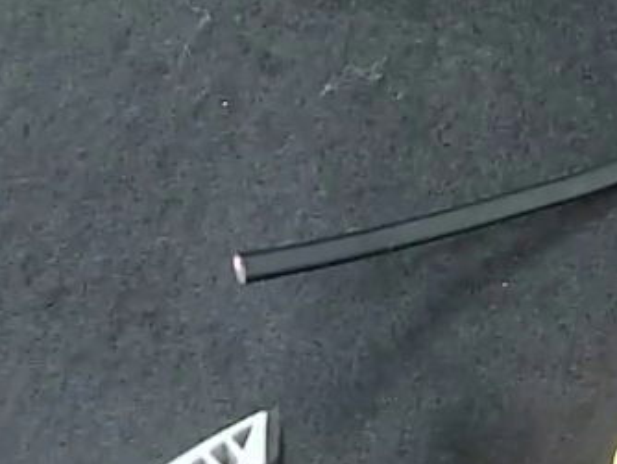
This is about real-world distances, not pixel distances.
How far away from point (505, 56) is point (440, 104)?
0.057 ft

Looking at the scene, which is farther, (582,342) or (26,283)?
(26,283)

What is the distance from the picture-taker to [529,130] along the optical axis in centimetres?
17.7

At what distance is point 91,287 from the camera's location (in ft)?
0.597

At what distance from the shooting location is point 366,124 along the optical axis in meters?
0.184

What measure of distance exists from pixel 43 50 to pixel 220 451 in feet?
0.421

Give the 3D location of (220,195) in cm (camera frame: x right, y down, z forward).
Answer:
(-1.9, -0.8, 18.4)

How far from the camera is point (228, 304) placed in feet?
0.574

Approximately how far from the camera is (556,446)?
0.504 ft

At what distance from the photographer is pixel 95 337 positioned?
0.583 ft

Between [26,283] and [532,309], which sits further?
[26,283]

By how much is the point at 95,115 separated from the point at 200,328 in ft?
0.191

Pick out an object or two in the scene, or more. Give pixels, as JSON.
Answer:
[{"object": "loose wire", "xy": [525, 202]}]

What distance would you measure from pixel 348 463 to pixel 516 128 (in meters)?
0.077

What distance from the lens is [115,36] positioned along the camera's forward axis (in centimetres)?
20.4

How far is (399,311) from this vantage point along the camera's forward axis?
16.8 cm

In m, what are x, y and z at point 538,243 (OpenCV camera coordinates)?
(0.046, 0.002, 0.168)

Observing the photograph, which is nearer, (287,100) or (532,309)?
(532,309)
